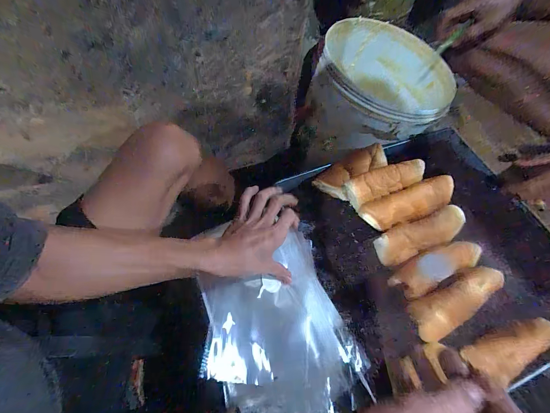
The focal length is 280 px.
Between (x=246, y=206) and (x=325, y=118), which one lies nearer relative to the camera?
(x=246, y=206)

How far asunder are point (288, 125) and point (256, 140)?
0.264 ft

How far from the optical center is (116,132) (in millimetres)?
515

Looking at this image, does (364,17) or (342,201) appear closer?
(342,201)

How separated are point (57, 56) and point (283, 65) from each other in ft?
1.081

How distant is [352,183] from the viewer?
0.509m

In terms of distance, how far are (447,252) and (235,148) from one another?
457mm

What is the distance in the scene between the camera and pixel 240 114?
57.0 cm

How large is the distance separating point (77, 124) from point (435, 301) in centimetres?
64.2

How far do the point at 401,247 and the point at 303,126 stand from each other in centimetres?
32.3

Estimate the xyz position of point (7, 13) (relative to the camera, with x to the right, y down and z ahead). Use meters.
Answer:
(-0.327, -0.235, 0.345)

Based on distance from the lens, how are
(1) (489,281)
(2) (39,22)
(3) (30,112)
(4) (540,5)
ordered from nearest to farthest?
(2) (39,22) < (1) (489,281) < (3) (30,112) < (4) (540,5)

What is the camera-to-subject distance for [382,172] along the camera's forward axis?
50.3cm

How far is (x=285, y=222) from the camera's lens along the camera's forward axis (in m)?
0.402

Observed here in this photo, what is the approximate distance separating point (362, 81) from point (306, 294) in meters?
0.592

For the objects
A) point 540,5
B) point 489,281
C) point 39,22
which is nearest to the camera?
point 39,22

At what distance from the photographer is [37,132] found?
48.6 cm

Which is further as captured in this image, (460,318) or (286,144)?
(286,144)

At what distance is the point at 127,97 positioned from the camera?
18.33 inches

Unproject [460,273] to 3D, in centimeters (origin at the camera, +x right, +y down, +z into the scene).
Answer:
(27.9, 10.0, 42.6)

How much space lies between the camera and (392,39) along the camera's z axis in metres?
0.653

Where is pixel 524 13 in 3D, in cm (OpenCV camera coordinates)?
(45.8, -35.4, 52.0)

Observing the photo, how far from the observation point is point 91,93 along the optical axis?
45.1cm
